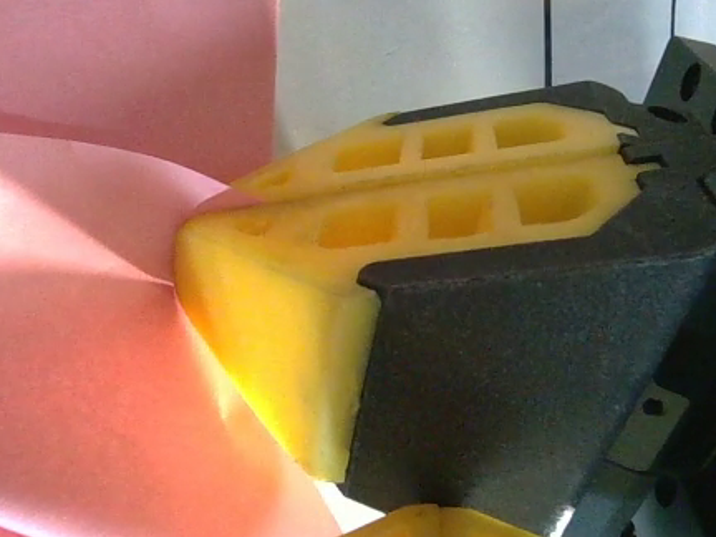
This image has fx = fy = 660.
[request] Depth check: which is nearer the camera, the point at <499, 30> or the point at <91, 372>?
[reply] Between the point at <499, 30> and the point at <91, 372>, the one more in the foreground is the point at <91, 372>.
[request] Checking: how far is the sheet at <43, 315> from my camera right now (mm)?
[reply] The distance between the lens and the sheet at <43, 315> is 88 mm.
[request] I want to know how far the sheet at <43, 315> is from the point at <549, 5>. I need it in mm.
[reply] The vector from the sheet at <43, 315> to the point at <549, 5> has a length of 146 mm.
[request] What depth would a depth sensor at the camera report for the point at <549, 5> (mm)?
[reply] The point at <549, 5> is at a depth of 173 mm.
[request] What is the depth value of the point at <360, 403> (mm)?
[reply] Relative to the camera, the point at <360, 403> sits at a depth of 79 mm.
[request] Tell me if the point at <696, 125> is nearer to the camera than 74 mm. Yes or no?
[reply] No.
